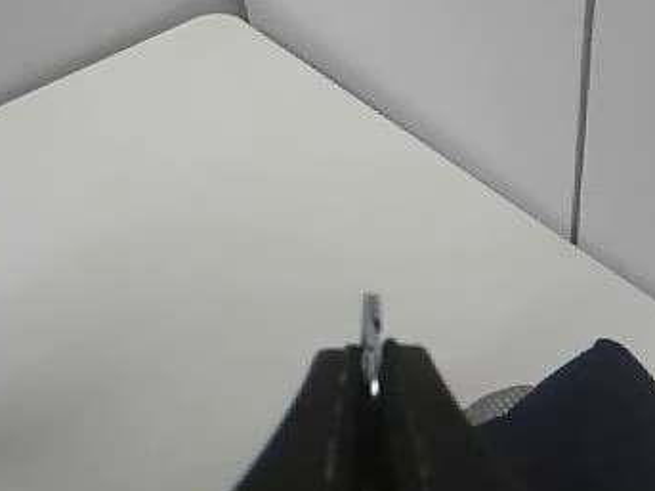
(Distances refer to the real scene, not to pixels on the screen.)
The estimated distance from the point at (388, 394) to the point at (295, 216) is 0.495 metres.
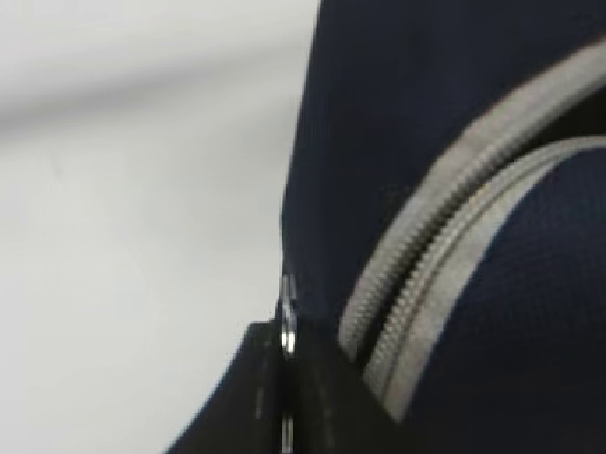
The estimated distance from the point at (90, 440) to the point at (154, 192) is 0.167 metres.
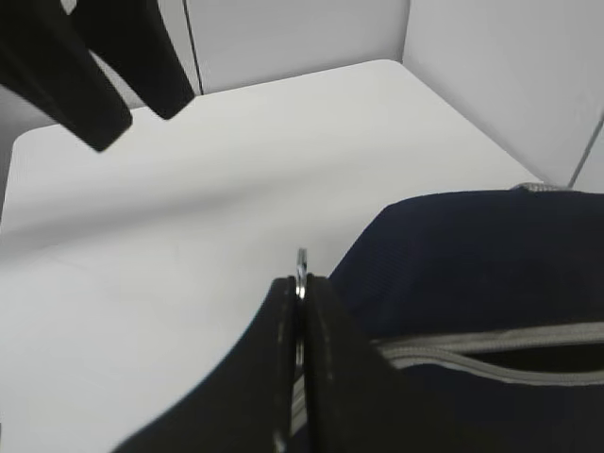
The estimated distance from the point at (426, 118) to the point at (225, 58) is 0.316 metres.
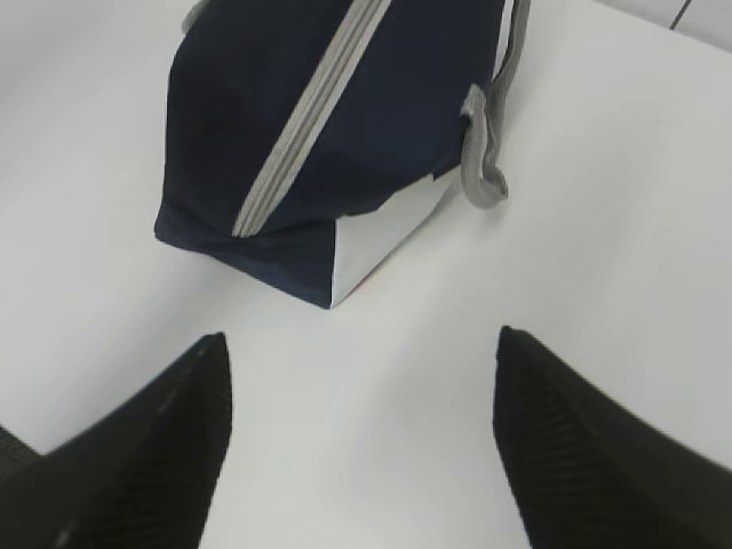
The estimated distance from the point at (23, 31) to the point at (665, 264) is 0.587 metres.
